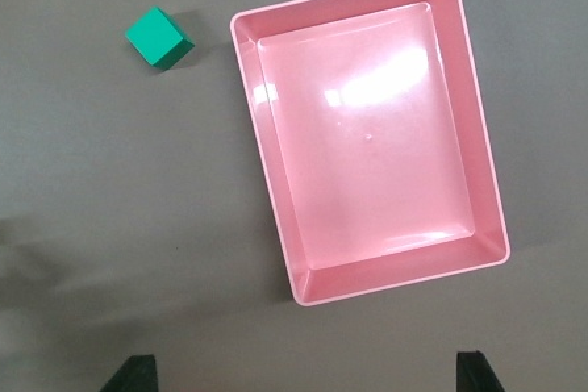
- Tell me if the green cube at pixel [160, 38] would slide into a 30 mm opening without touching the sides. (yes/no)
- no
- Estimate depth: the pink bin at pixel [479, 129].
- approximately 54.5 cm
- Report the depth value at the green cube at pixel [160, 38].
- approximately 57.6 cm
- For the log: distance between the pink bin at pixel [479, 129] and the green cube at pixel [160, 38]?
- approximately 36.9 cm
